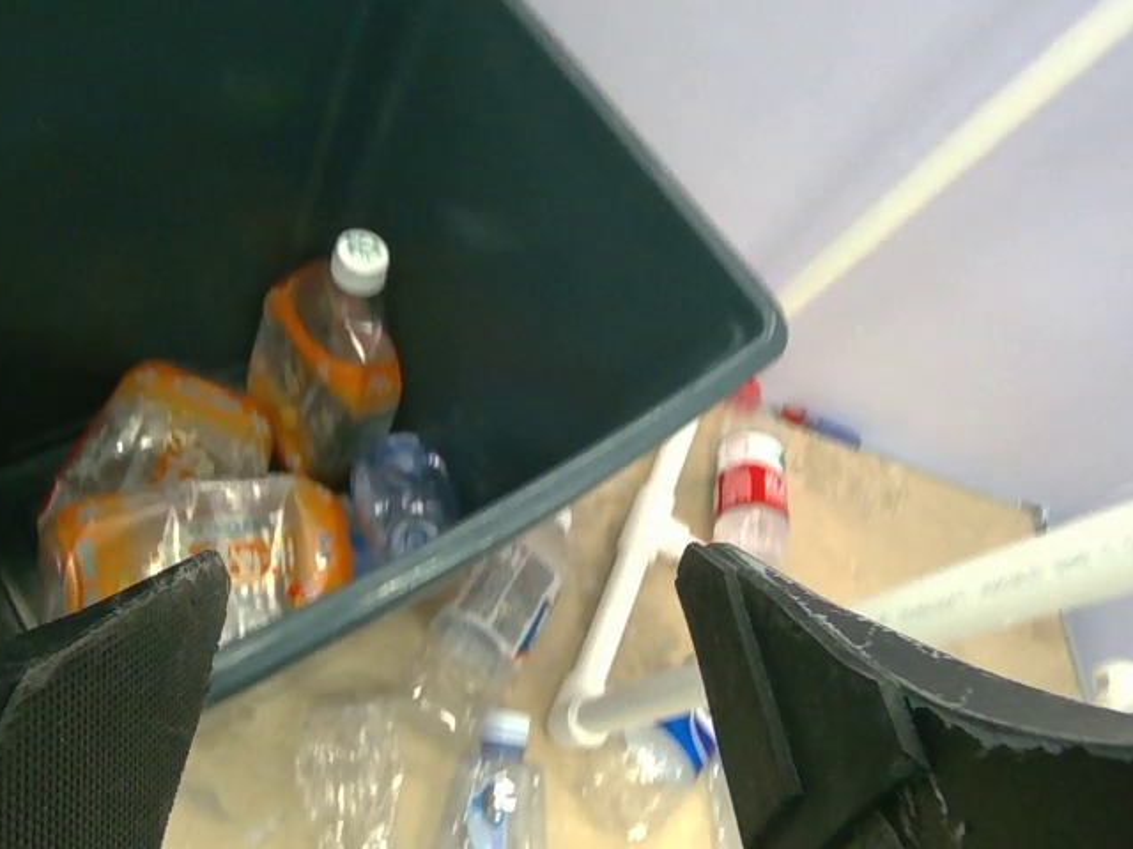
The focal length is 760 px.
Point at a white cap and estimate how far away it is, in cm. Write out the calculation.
Position in the image: (358, 257)
Opposite edges: (353, 293), (366, 231)
Apparent span = sqrt((366 - 353)**2 + (293 - 231)**2) = 63 px
Actual span ~ 3.6 cm
Depth = focal length * actual span / apparent span = 760 * 3.6 / 63 = 43.4 cm
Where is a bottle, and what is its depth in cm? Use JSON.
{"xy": [323, 370], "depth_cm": 45.6}
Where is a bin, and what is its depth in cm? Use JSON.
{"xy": [52, 175], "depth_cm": 35.0}
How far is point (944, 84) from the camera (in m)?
0.526
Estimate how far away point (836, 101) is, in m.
0.549
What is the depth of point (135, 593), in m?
0.112
